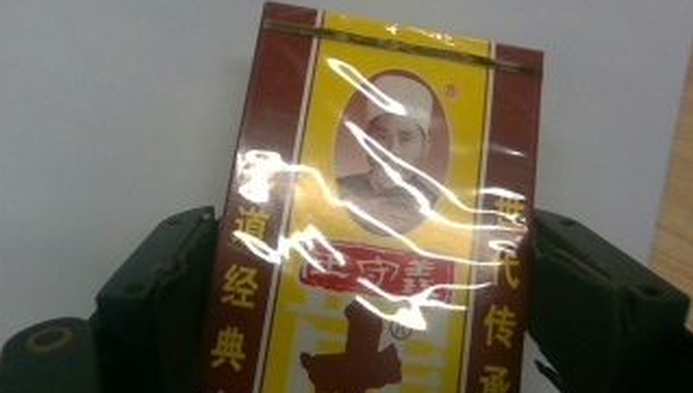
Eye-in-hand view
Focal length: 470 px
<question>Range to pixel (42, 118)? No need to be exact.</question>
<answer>Approx. 11 centimeters</answer>
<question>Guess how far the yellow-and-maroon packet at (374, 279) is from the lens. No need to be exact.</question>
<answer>Approx. 8 centimeters</answer>
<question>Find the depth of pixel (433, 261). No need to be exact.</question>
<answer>Approx. 8 centimeters</answer>
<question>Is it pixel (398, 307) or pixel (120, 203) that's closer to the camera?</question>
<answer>Pixel (398, 307)</answer>
